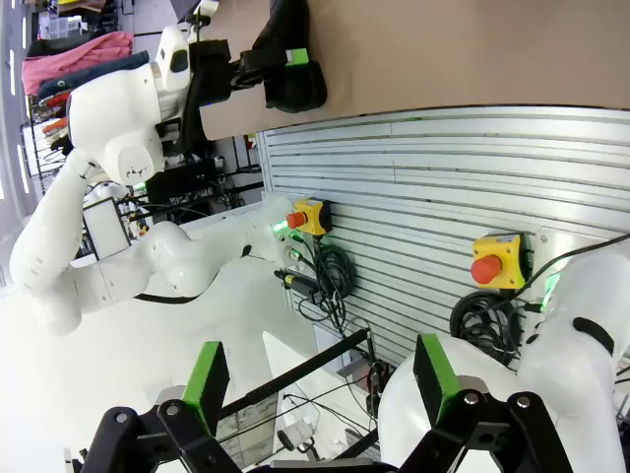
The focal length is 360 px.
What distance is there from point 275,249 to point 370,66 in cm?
60.0

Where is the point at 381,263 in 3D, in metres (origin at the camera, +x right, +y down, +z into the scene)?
(0.150, 0.046, 0.802)

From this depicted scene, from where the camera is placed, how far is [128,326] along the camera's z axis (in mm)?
1416

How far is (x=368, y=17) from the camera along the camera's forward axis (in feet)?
1.44

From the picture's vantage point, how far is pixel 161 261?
2.624ft

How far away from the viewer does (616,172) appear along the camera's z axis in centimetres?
35.4

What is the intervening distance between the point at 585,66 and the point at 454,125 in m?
0.30

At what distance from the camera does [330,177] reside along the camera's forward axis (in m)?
0.85

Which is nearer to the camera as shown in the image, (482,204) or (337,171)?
(482,204)

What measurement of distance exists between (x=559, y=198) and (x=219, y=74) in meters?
0.52

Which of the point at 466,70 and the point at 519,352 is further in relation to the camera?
the point at 519,352

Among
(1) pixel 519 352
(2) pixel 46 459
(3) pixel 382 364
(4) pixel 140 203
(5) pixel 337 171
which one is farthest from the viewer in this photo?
(4) pixel 140 203

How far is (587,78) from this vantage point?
25.6cm

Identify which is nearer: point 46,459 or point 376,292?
point 376,292

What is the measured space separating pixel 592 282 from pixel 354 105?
429mm

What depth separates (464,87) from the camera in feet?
1.24

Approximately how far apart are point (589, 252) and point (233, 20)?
2.766 ft

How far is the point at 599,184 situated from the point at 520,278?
0.19 metres

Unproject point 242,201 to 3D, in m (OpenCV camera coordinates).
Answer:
(-0.636, -0.368, 3.077)

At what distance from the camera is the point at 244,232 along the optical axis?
0.91 metres

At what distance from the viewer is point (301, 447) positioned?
1.12 m

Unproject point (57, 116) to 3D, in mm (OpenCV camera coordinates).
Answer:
(-1460, -718, 1562)

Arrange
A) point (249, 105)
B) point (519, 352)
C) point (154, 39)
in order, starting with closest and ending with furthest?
1. point (519, 352)
2. point (249, 105)
3. point (154, 39)
